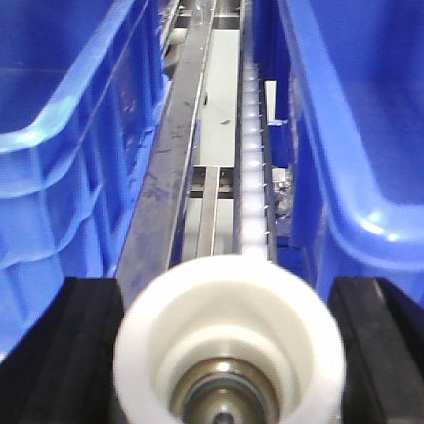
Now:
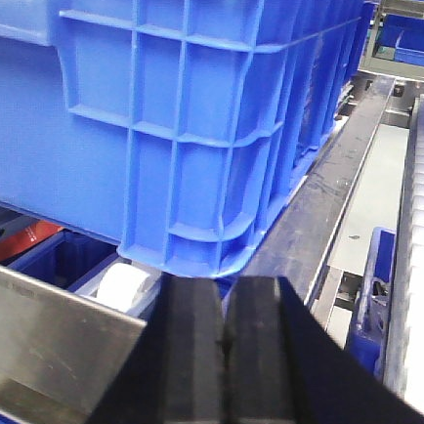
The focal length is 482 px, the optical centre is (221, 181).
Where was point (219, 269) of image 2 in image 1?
hidden
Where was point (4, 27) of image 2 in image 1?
out of view
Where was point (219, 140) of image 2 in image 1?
[41, 251]
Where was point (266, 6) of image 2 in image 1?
[40, 151]
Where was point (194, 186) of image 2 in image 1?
[34, 285]
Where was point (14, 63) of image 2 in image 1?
out of view
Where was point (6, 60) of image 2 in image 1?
out of view
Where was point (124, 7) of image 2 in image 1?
out of view
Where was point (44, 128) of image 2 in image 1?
out of view
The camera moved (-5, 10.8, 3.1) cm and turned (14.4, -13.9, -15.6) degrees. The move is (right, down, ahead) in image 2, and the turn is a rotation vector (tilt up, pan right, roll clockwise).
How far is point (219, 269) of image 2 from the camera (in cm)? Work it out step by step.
Same point in image 1: hidden, so can't triangulate
Estimated depth ≈ 27.2 cm
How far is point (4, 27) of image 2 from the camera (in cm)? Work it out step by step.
Same point in image 1: out of view, so can't triangulate
Estimated depth ≈ 23.2 cm
